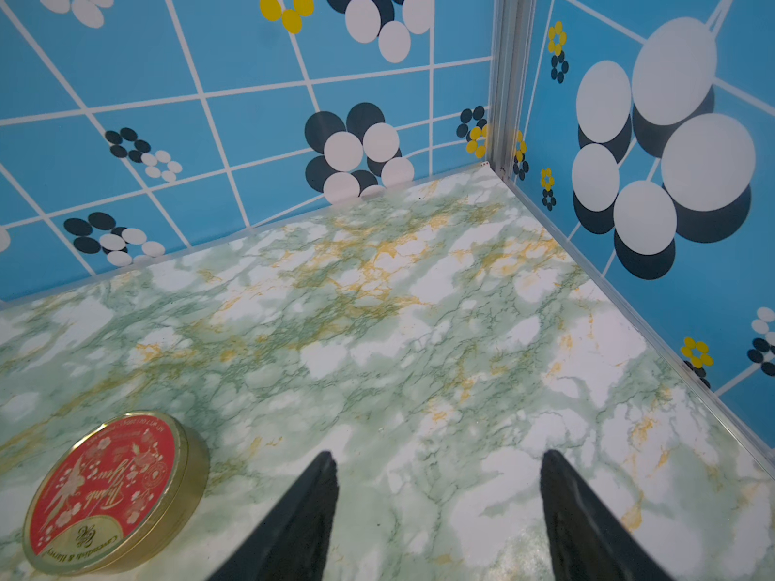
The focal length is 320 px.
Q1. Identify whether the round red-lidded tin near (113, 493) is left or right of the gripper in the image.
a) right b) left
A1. b

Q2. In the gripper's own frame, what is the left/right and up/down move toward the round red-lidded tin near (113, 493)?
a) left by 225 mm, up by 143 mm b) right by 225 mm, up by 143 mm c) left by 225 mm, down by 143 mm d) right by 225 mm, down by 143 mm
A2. c

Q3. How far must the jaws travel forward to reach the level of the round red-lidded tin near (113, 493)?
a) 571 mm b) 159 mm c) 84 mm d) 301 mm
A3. c

